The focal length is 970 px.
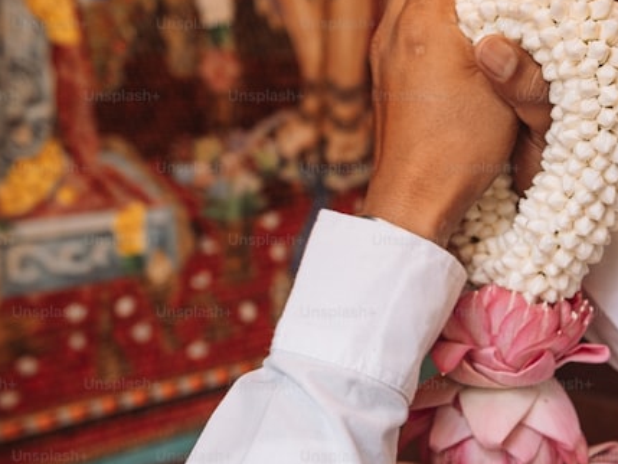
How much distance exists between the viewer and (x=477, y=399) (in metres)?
0.55

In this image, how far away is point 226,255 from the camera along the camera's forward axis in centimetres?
160

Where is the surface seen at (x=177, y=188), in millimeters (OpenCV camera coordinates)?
(-204, -68, 1525)

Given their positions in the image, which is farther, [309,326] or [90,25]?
[90,25]

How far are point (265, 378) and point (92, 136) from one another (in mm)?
1002

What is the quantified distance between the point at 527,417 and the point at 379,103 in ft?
0.65

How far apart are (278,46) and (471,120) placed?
114cm

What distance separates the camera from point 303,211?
1.70m

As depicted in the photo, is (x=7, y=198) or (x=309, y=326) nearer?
(x=309, y=326)

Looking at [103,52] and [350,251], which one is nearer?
[350,251]

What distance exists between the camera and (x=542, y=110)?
0.52m

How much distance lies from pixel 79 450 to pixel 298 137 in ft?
2.06

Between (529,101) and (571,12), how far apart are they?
0.05m

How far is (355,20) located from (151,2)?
0.40 m

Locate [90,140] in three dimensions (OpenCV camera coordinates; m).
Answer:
(-0.32, -0.13, 1.42)

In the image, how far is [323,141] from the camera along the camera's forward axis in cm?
171

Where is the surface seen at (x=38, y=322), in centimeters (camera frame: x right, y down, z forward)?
(-39, 13, 140)

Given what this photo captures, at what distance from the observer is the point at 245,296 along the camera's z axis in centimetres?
163

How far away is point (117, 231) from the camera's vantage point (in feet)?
4.80

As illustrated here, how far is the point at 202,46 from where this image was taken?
1.53 meters

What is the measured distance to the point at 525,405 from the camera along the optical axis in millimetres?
546
